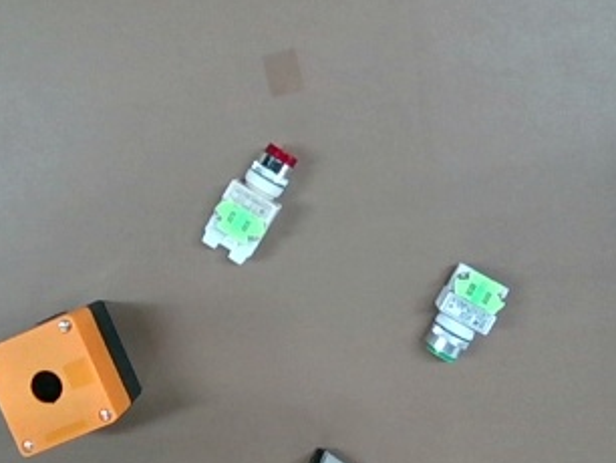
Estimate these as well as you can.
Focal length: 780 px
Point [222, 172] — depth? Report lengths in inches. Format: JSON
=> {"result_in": 21.7}
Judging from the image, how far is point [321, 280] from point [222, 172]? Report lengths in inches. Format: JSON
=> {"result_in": 4.1}
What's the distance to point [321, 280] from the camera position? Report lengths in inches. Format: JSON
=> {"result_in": 21.9}
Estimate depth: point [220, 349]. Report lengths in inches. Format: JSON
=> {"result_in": 22.2}
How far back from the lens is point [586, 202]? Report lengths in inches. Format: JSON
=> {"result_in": 21.3}
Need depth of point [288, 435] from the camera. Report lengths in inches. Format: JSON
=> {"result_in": 22.3}
